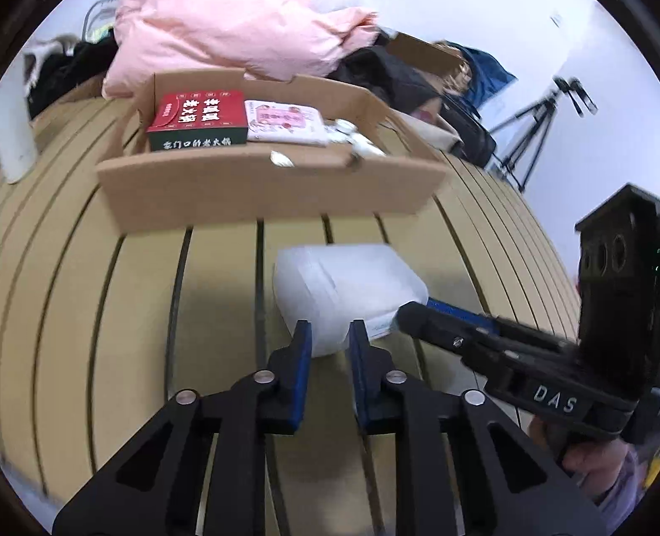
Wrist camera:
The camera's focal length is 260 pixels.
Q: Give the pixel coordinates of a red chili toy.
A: I don't see any red chili toy in this image.
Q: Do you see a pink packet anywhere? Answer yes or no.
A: yes
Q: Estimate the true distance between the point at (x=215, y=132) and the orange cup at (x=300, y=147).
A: I don't see an orange cup.
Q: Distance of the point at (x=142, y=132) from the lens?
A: approximately 19.2 cm
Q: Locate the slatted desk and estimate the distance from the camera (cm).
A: (x=121, y=330), 12.2 cm
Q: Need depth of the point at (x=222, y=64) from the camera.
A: approximately 26.6 cm
